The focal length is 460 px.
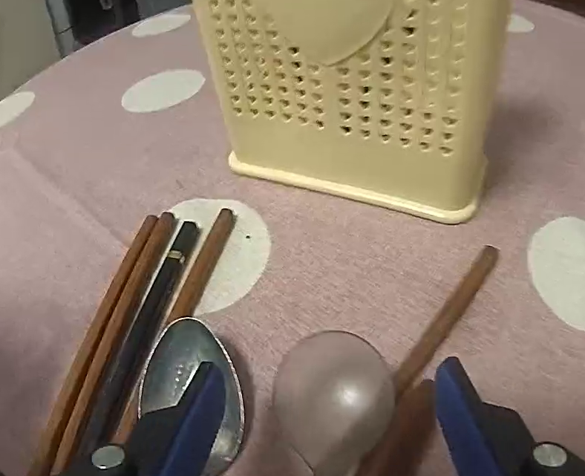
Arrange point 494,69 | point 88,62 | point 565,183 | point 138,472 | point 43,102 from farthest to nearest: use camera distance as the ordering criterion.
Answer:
point 88,62 → point 43,102 → point 565,183 → point 494,69 → point 138,472

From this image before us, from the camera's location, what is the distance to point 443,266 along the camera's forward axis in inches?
7.22

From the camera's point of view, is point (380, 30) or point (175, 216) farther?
point (175, 216)

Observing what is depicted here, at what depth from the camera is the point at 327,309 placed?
175 mm

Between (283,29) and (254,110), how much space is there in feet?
0.172

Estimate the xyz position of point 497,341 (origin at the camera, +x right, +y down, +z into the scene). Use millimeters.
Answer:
(76, 39, 154)

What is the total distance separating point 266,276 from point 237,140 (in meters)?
0.080

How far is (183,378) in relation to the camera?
0.466ft

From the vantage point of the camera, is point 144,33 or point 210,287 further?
point 144,33

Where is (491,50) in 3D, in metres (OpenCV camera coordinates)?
(0.069, -0.067, 0.141)

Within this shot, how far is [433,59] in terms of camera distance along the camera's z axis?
0.497 feet

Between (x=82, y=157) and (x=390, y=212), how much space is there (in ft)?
0.671

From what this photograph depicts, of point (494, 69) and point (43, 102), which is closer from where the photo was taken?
point (494, 69)

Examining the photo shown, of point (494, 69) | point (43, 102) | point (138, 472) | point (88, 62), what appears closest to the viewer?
point (138, 472)

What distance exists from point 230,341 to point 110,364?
1.98 inches

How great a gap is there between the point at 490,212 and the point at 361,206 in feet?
0.206

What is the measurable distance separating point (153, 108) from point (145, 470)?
289mm

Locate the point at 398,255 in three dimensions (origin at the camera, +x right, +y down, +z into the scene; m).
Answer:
(0.045, 0.007, 0.191)

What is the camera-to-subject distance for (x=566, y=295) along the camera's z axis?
0.536ft

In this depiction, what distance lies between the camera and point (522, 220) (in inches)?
7.76

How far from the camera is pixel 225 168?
0.249 meters

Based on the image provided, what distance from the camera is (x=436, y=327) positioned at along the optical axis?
0.160m

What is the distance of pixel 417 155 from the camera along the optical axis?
18.6 cm
